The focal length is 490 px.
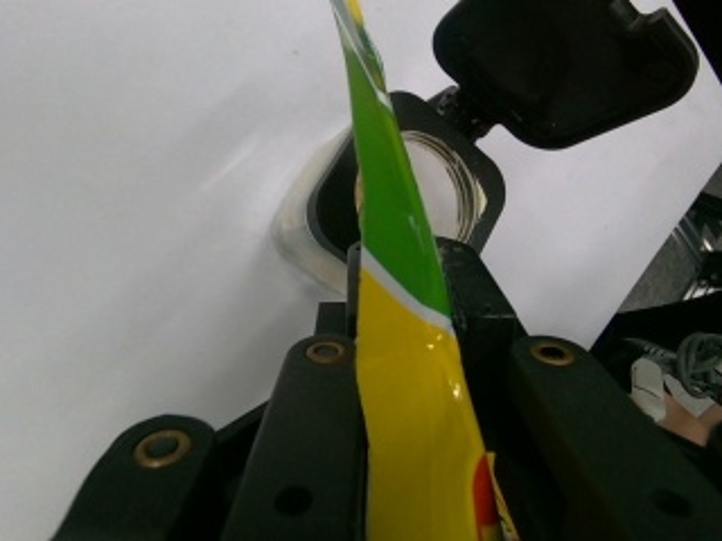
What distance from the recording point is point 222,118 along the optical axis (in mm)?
252

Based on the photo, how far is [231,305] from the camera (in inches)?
9.87

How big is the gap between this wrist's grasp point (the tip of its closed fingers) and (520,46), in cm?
11.3

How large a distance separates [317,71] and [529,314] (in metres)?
0.204

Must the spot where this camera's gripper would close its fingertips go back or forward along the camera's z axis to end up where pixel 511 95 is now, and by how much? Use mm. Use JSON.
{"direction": "forward", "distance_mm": 83}

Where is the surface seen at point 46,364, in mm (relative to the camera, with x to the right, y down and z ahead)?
(-141, 42, 218)

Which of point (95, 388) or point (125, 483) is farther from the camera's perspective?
point (95, 388)

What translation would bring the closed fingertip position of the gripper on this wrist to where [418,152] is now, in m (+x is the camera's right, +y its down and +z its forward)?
(0.015, -0.053, 0.100)

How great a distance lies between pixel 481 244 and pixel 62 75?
0.206 metres

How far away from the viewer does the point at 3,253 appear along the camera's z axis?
0.213m

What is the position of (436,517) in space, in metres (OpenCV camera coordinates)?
(0.010, 0.032, 0.062)

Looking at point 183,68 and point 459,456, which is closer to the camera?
point 459,456

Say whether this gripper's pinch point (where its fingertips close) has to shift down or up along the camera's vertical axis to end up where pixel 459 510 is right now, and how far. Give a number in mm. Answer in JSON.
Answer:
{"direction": "down", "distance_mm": 29}

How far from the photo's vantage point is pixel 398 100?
19.9 cm

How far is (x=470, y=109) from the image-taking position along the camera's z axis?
0.211m

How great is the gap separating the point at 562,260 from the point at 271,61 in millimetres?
228

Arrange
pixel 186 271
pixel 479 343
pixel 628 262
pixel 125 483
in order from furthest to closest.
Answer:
pixel 628 262 > pixel 186 271 > pixel 479 343 > pixel 125 483

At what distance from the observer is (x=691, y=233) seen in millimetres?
1383

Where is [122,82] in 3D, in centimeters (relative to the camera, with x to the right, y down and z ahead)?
(-11.4, -9.1, 23.4)

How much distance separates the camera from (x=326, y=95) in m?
0.274

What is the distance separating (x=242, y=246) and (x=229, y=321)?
0.039 m

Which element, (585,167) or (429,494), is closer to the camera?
(429,494)

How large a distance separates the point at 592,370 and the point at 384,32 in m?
0.268

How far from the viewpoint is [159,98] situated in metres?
0.240

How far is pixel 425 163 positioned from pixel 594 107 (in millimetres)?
69

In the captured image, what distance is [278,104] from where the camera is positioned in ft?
0.864

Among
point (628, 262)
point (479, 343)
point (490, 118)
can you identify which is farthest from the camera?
point (628, 262)
